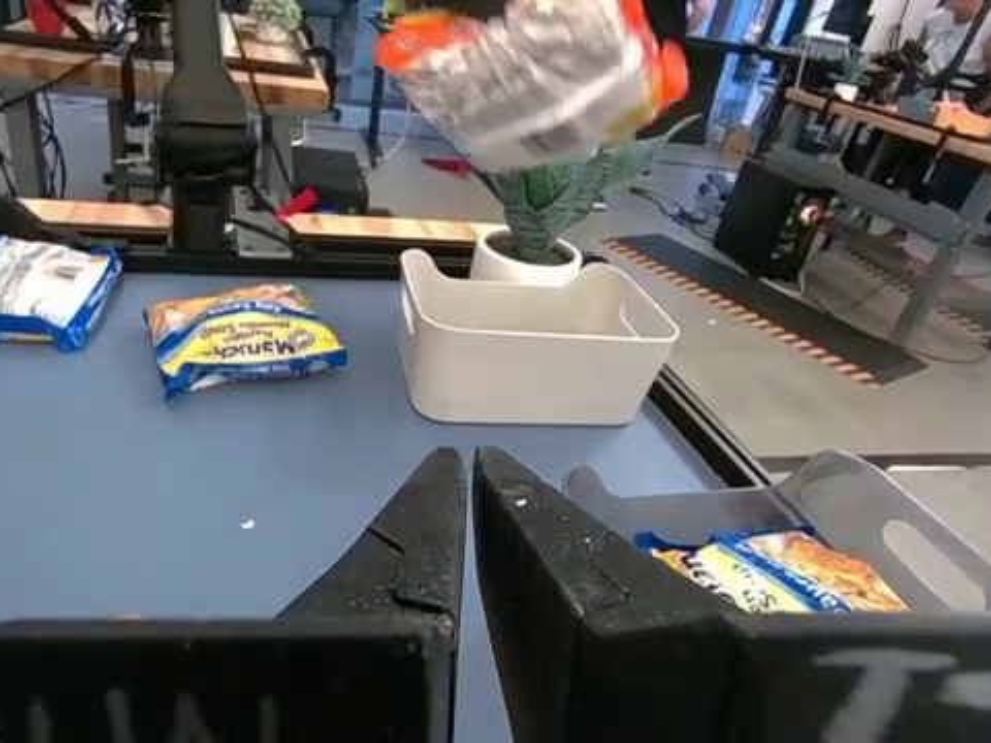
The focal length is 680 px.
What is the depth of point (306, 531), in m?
0.380
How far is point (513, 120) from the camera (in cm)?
34.2
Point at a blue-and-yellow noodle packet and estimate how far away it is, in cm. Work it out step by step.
Location: (244, 333)
Opposite edges: (156, 350), (323, 324)
Apparent size = sqrt((323 - 156)**2 + (350 - 324)**2) = 169 px
Real size ~ 12.1 cm
Distance from the camera = focal length * real size / apparent size = 680 * 12.1 / 169 = 48.7 cm
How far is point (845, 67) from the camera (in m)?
3.185
